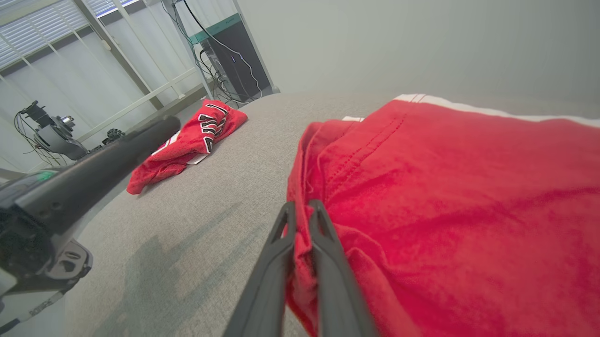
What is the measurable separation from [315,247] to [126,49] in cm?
283.4

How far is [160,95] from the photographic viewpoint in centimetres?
234.0

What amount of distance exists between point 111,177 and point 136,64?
8.984 feet

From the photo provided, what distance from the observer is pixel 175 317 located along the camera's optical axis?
6.53 inches

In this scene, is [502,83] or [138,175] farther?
[502,83]

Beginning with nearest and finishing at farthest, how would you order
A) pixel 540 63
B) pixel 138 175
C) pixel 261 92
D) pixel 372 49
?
pixel 138 175, pixel 540 63, pixel 372 49, pixel 261 92

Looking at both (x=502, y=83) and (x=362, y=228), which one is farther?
(x=502, y=83)

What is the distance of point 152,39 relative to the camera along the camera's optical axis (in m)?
2.161

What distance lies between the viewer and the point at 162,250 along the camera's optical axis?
0.739ft

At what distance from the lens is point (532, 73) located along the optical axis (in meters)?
0.389

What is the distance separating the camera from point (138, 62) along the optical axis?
2.140 m

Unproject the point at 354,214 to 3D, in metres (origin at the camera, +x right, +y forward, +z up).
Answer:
(0.027, 0.111, -0.013)

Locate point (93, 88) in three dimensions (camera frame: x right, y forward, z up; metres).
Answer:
(-1.802, 1.968, 0.871)

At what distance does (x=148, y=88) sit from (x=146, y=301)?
2.691 metres

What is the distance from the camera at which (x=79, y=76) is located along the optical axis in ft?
6.181

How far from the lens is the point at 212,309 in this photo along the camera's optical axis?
156 mm

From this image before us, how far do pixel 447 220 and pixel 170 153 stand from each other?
339mm

